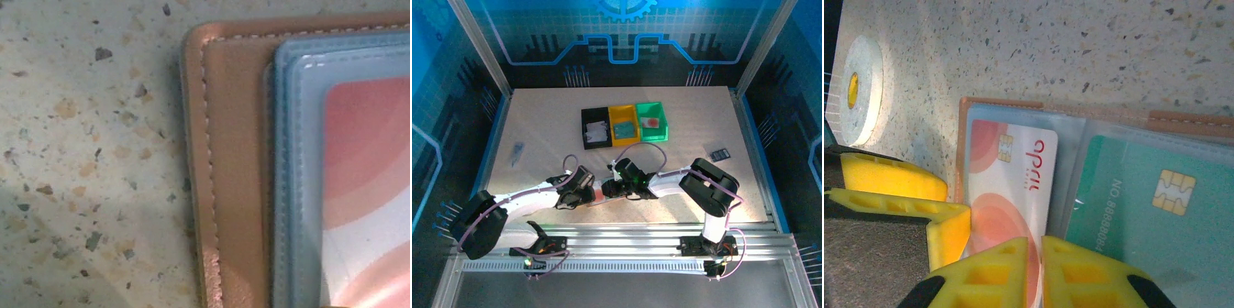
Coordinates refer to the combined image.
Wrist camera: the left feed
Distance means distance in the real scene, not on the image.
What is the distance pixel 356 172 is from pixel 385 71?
0.02 metres

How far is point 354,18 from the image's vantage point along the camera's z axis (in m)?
0.08

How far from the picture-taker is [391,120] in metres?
0.08

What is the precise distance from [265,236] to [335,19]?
4.5cm

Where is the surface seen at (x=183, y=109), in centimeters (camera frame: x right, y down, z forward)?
(-0.4, -0.8, 8.1)

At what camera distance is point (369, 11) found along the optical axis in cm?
8.4

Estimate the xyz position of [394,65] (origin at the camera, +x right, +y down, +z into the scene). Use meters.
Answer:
(0.034, -0.016, 0.075)

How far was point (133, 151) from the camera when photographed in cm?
8.1

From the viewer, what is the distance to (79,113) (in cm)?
7.8

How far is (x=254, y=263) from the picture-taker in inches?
3.36

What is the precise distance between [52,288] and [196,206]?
1.28 inches

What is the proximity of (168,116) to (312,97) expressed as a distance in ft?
0.09

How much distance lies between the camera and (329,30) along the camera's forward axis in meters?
0.08

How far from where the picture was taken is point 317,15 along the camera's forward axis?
0.271ft

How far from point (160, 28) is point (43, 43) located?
0.02 metres

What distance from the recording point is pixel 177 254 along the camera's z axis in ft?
0.28

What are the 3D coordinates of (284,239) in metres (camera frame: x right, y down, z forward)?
(0.016, 0.017, 0.083)

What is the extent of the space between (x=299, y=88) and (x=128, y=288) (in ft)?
0.17
